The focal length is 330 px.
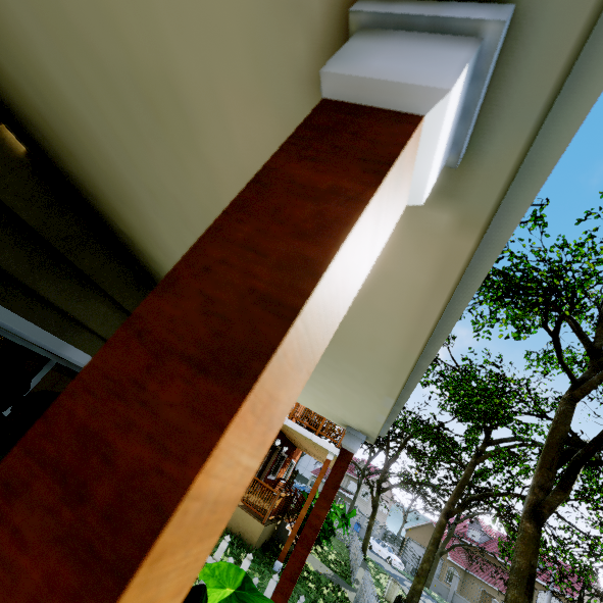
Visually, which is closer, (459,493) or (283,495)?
(283,495)

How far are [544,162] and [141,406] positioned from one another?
780 millimetres

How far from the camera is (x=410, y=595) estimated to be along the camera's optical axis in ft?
54.1

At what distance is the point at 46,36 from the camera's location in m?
0.88

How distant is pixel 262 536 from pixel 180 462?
40.4 feet

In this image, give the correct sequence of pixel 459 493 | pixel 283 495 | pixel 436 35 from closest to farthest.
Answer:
pixel 436 35, pixel 283 495, pixel 459 493

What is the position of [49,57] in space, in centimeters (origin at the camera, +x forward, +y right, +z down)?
(95, -74, -72)

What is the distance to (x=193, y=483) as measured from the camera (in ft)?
0.66

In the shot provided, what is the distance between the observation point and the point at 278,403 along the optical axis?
293 mm

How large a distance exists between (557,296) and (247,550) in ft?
37.3

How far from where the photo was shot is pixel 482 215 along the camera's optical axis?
0.65m

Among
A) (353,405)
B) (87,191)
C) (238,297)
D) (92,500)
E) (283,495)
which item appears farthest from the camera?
(283,495)

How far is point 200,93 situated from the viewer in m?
0.77

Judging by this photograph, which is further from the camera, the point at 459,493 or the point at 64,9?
the point at 459,493

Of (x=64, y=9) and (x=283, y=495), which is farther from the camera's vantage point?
(x=283, y=495)

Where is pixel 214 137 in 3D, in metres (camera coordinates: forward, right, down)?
(0.86, -0.23, -0.44)

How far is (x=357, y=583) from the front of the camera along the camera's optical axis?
15.2m

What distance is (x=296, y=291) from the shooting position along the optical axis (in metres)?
0.27

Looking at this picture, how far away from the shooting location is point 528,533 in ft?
25.7

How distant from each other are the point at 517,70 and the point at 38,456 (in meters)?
0.67

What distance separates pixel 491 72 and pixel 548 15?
0.07 metres

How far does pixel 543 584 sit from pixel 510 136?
52.1 metres

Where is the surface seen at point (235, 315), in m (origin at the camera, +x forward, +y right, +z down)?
(0.26, -0.05, 0.01)
